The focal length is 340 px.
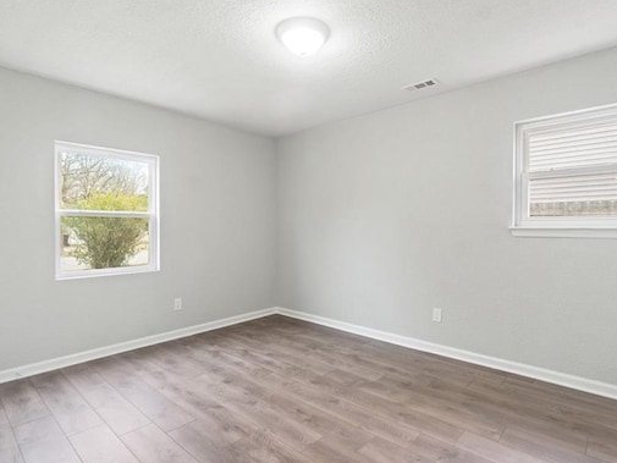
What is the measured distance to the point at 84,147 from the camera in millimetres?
3331

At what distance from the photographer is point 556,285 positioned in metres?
2.67

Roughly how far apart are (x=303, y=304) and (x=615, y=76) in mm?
3854

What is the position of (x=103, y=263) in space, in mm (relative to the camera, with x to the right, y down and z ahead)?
(-2029, 317, 3512)

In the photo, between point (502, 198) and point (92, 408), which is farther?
point (502, 198)

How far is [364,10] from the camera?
208cm

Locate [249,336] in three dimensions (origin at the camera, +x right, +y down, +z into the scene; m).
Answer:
(-0.66, 1.20, 3.97)

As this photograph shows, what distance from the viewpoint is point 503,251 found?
2943mm

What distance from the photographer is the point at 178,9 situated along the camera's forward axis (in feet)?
6.94

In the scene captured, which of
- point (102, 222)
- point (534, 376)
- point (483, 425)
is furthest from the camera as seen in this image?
point (102, 222)

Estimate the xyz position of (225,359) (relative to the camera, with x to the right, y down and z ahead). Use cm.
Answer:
(-78, 121, 329)

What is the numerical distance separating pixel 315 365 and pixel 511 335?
1.72 m

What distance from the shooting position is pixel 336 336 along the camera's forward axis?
3.94 metres

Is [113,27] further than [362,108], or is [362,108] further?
[362,108]

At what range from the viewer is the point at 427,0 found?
1.98 m

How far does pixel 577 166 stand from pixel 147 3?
3.21m

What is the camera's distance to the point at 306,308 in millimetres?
4652

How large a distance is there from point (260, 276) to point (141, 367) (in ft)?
6.55

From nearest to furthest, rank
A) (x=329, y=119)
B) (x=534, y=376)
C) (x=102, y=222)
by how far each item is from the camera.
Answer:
(x=534, y=376)
(x=102, y=222)
(x=329, y=119)

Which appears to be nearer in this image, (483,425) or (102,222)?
(483,425)

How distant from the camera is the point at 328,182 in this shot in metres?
4.38

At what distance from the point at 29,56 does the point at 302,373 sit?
3.27m

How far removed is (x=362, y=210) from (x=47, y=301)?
10.4 feet
